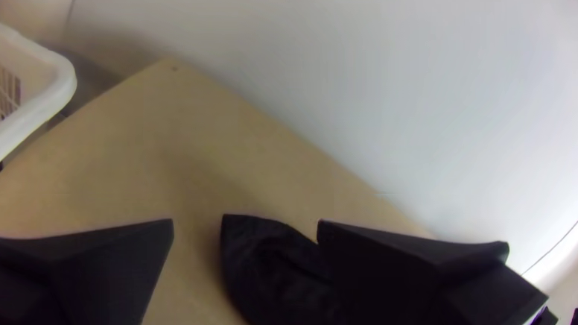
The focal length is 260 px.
measured depth of the white basket at (46, 97)	12.6 cm.
range the black cloth at (270, 269) to the white basket at (46, 97)	22.1 cm.
point-to-point distance the spot at pixel (167, 47)–the spot at pixel (389, 253)	49.7 cm.
